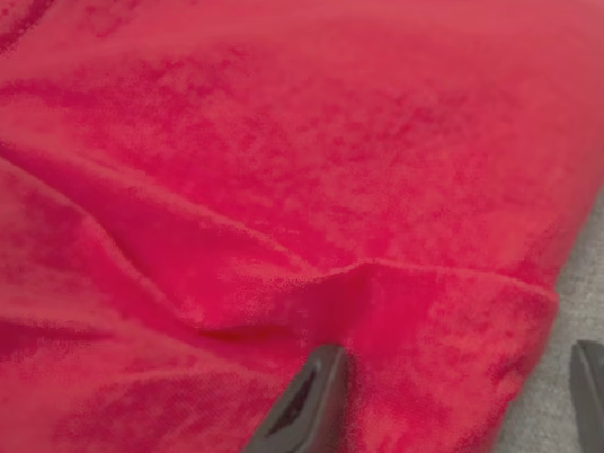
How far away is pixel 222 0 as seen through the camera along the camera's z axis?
147 millimetres

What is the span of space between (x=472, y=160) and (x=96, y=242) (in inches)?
2.99

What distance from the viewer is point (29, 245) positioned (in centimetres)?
12.9

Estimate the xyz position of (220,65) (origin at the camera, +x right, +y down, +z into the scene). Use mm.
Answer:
(-15, -32, 128)

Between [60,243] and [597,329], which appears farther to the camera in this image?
[60,243]

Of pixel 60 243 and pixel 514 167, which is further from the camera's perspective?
pixel 60 243

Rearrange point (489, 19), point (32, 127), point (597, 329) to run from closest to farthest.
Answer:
point (597, 329) < point (489, 19) < point (32, 127)

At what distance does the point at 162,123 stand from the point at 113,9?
4.0 cm

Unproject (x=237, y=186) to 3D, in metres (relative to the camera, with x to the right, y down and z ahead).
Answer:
(-0.012, -0.008, 0.121)

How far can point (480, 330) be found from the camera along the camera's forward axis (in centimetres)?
8.9

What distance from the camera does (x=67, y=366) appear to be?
113 millimetres

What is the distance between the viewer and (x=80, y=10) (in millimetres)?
155

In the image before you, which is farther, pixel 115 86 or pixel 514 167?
pixel 115 86

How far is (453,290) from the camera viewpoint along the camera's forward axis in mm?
94

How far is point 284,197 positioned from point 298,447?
0.05 meters

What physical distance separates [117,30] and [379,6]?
6.2 centimetres

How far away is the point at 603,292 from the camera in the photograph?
0.314 feet

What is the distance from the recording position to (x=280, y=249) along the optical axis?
113 millimetres

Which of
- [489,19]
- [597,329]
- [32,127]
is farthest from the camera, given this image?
[32,127]

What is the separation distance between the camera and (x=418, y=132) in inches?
4.38

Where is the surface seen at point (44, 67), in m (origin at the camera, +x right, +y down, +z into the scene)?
(-0.054, -0.034, 0.145)

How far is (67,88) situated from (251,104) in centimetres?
4.3
